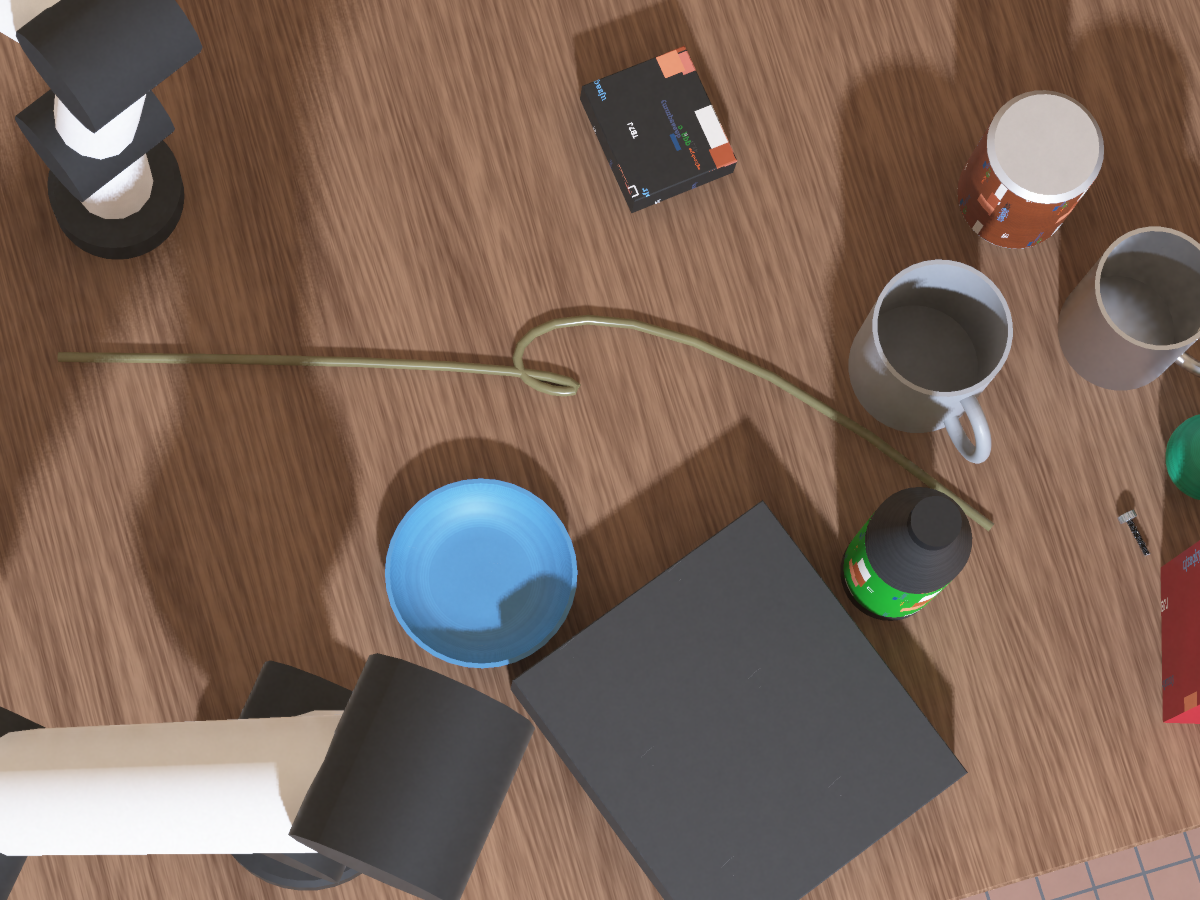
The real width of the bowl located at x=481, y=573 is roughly 0.4 ft.
